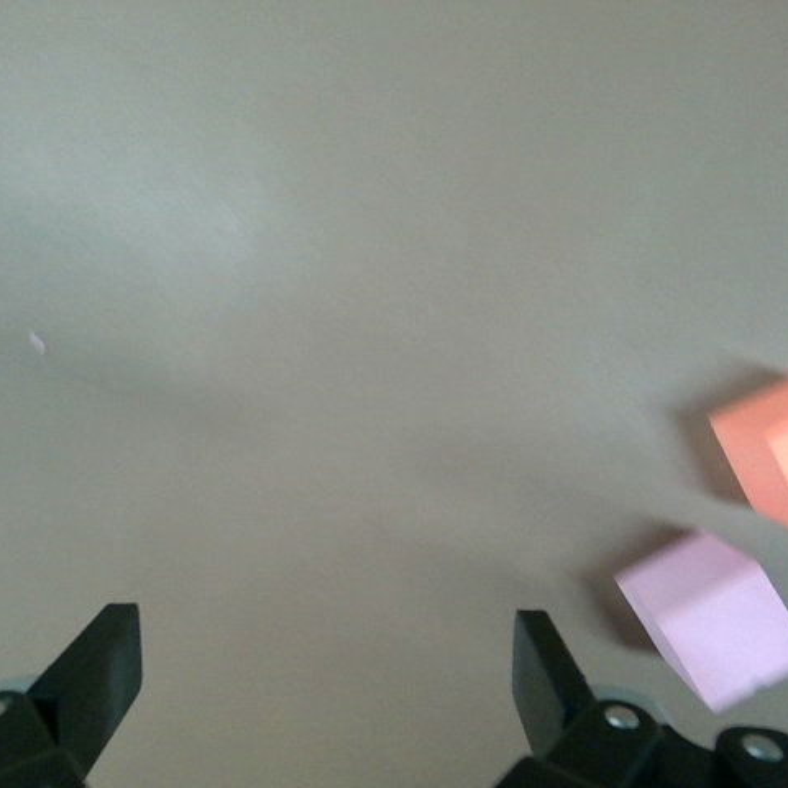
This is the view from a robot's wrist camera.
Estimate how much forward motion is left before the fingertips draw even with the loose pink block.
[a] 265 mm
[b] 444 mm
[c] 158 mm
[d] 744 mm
c
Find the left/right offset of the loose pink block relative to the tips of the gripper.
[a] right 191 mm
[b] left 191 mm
a
